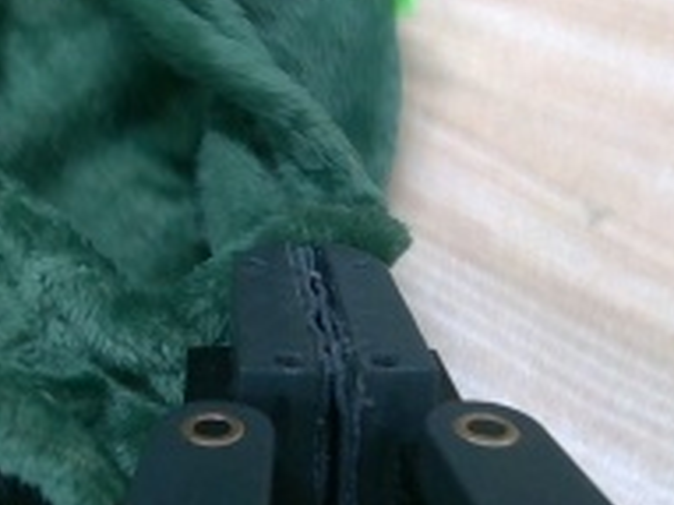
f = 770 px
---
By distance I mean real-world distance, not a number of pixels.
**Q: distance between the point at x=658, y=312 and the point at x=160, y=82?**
9.4 cm

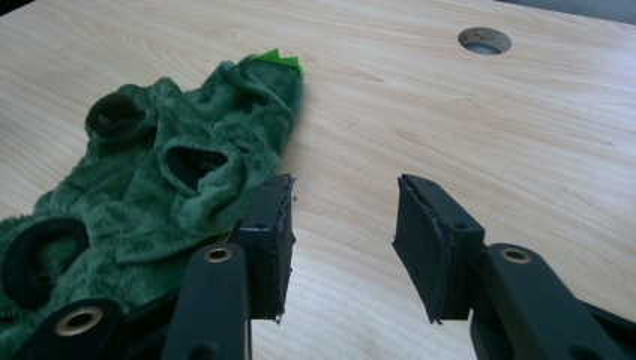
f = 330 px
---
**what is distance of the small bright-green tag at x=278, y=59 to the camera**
26.9 cm

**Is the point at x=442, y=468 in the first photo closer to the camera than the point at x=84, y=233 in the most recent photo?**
yep

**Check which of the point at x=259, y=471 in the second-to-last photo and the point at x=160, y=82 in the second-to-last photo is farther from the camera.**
the point at x=160, y=82 in the second-to-last photo

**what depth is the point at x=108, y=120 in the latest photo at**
22.3 cm

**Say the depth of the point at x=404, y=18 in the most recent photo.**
35.0 cm

